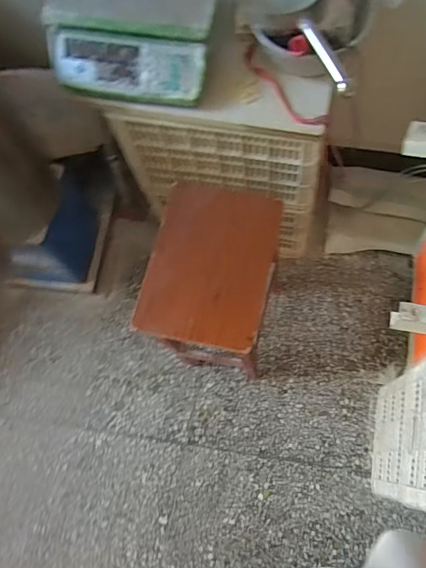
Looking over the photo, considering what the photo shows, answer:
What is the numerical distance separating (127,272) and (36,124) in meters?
0.488

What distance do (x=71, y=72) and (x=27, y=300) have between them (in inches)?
31.11

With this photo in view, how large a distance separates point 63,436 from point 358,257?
113.0 cm

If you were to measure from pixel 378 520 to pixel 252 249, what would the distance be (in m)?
0.876

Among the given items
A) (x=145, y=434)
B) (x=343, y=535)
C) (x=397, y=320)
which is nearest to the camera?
(x=397, y=320)

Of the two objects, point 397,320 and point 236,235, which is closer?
point 397,320

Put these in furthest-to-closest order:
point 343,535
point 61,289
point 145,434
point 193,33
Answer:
1. point 61,289
2. point 145,434
3. point 343,535
4. point 193,33

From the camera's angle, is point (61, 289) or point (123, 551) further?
point (61, 289)

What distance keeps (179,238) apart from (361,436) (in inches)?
32.04

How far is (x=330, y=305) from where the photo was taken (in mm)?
1375

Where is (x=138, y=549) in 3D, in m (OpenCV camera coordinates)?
(-0.213, 0.761, 1.160)

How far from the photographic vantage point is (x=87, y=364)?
142.0 cm

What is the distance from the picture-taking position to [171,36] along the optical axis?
908 millimetres

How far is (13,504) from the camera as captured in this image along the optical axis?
126.2cm

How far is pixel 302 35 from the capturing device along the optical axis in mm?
842

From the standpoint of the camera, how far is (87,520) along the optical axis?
121.2 cm

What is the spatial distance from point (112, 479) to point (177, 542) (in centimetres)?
26.6

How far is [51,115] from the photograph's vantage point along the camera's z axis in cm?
131.5

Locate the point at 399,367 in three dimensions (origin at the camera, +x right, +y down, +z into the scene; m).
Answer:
(0.595, 0.269, 1.259)

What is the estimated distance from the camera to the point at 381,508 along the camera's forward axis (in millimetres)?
1116

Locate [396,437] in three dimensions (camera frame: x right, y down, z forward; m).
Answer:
(0.473, 0.396, 0.995)

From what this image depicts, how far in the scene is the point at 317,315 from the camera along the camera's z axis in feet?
4.489

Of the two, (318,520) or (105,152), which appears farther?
(105,152)
